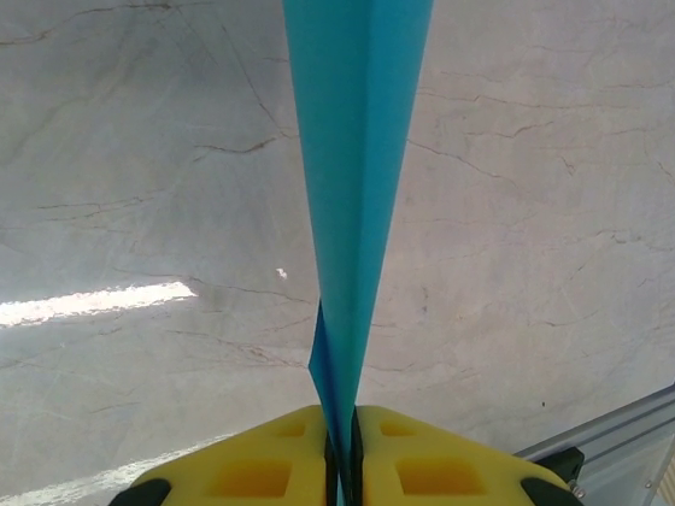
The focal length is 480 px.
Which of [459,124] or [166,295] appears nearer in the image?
[166,295]

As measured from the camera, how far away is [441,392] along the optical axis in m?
0.292

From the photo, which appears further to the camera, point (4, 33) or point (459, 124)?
point (459, 124)

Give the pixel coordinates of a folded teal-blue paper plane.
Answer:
(358,176)

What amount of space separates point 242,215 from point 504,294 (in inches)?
6.88

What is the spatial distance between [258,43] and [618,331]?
358 millimetres

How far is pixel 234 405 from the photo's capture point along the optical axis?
21.8 cm

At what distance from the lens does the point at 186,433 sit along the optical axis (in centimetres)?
21.0

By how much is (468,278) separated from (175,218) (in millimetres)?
162

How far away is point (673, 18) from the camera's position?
26.4 cm

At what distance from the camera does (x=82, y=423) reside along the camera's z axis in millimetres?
185

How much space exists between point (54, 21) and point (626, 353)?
0.448 metres

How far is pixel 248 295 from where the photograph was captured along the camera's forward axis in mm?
199

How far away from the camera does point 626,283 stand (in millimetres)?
354

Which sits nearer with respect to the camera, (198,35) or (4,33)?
(4,33)

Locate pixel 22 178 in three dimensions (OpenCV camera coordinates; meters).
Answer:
(-0.097, -0.023, 0.144)

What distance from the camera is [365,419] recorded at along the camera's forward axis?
0.264 feet

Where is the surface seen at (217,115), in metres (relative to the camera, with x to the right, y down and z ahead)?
(-0.042, -0.048, 0.165)
